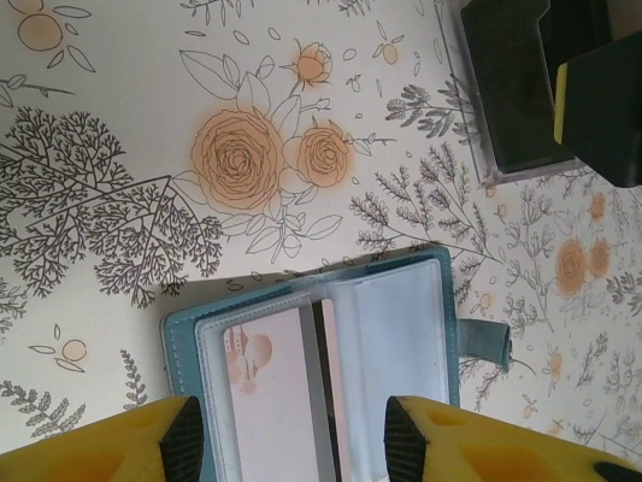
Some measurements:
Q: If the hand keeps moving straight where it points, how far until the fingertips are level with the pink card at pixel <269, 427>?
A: The pink card at pixel <269, 427>: 6.3 centimeters.
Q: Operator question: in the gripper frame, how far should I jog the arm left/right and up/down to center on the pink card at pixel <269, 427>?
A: Move the gripper 0.8 centimeters left and 7.0 centimeters down.
